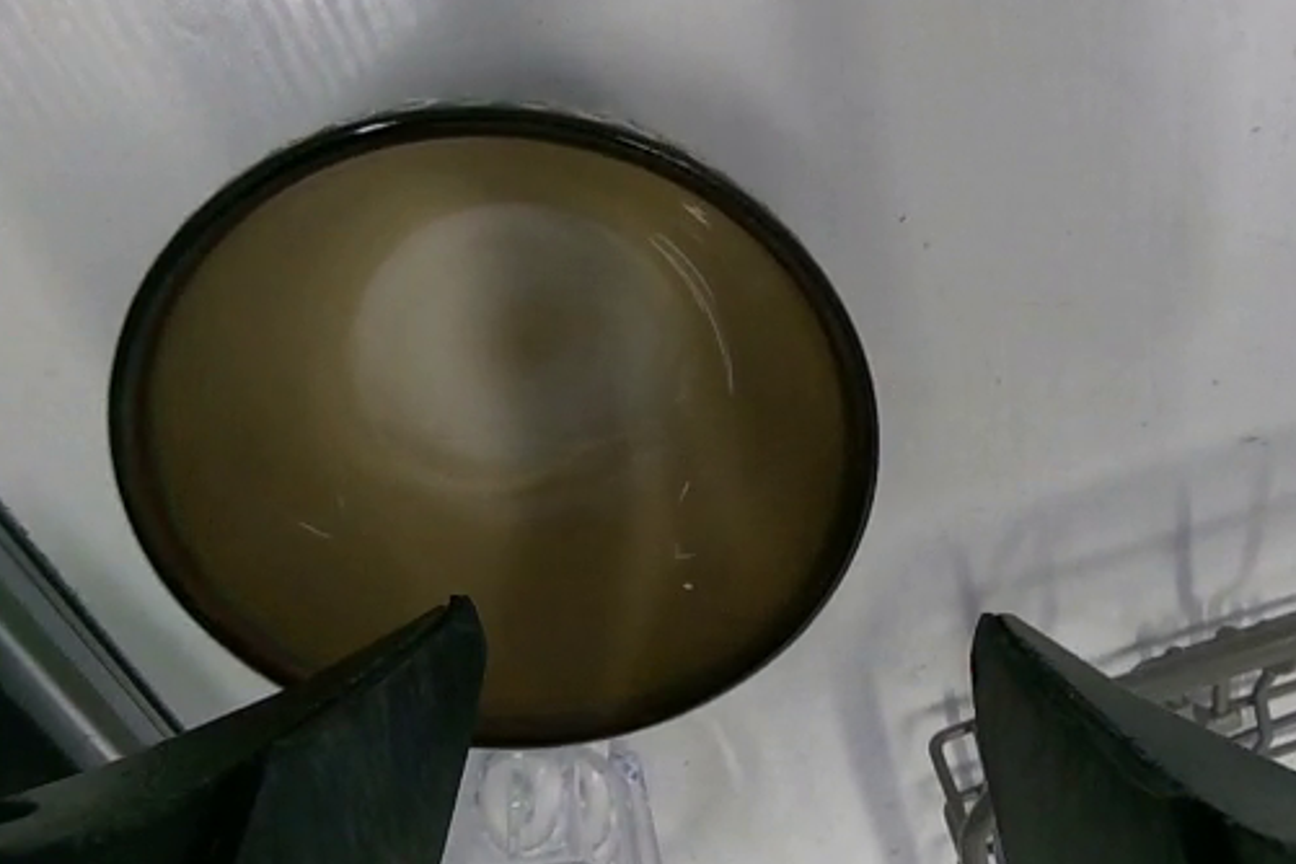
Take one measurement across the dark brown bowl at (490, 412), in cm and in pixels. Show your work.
Real span ≈ 11.0 cm
Edge pixels: (130, 308), (862, 533)
Apparent span = √((862 − 130)² + (533 − 308)²) = 766 px
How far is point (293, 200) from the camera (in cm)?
13.0
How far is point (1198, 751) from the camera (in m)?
0.091
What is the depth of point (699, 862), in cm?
30.8
